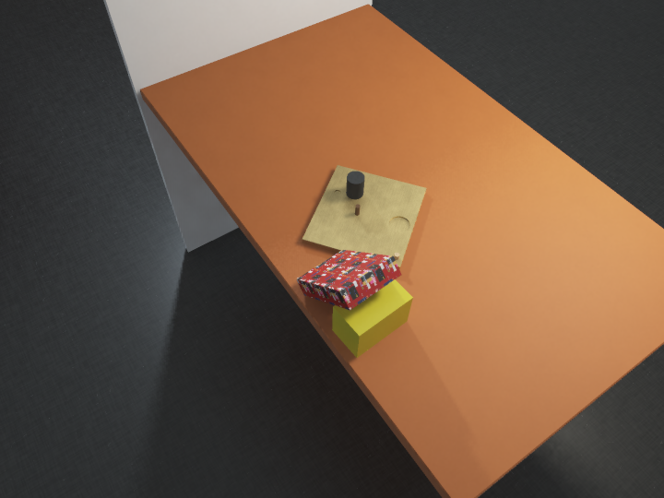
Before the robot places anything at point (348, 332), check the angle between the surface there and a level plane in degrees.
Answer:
90
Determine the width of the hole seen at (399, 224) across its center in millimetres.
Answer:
40
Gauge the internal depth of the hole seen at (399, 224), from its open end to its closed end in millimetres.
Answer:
3
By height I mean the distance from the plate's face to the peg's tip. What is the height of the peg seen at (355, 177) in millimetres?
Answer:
44
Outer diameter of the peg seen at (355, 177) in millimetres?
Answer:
34
